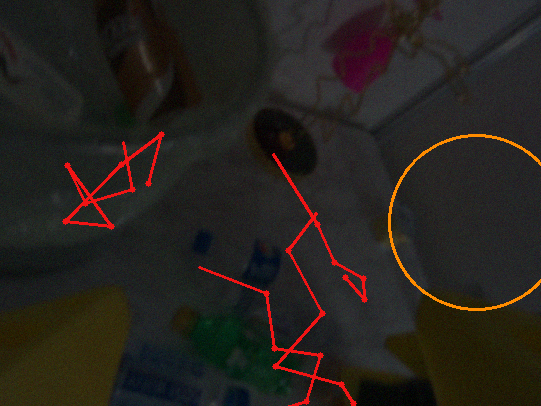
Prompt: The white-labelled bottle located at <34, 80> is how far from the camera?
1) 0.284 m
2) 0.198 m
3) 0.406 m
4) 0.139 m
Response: 2) 0.198 m

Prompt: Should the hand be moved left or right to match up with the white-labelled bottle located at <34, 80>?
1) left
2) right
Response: 1) left

